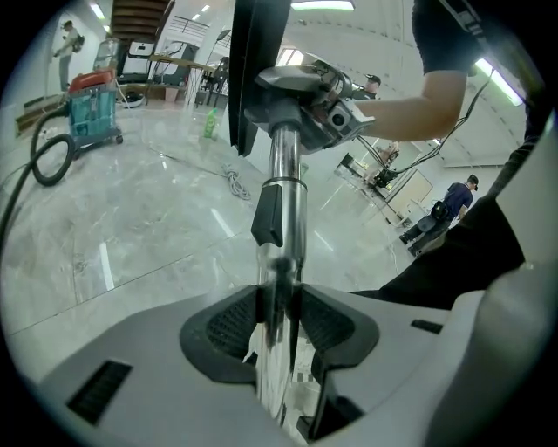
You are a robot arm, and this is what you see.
### Find a green bottle and give the pixel.
[210, 122]

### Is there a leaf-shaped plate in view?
Nope

### The surface at [198, 111] is how far from the camera?
156.4 cm

